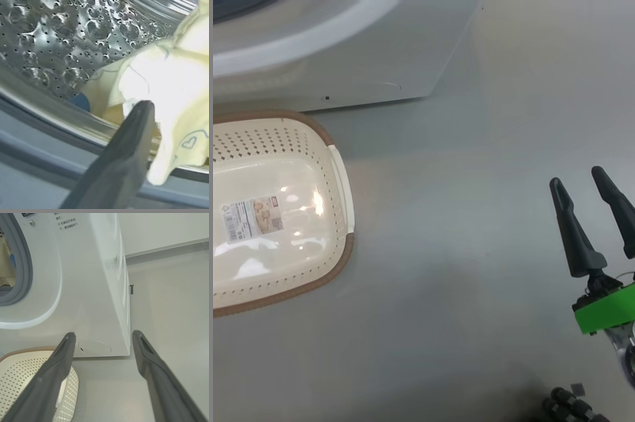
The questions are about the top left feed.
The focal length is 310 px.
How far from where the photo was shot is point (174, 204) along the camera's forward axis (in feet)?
0.641

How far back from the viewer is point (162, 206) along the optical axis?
0.196m

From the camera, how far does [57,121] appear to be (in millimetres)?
221

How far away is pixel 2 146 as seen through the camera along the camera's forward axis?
195 mm

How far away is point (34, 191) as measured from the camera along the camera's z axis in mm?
193

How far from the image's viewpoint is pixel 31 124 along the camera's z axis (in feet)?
0.687
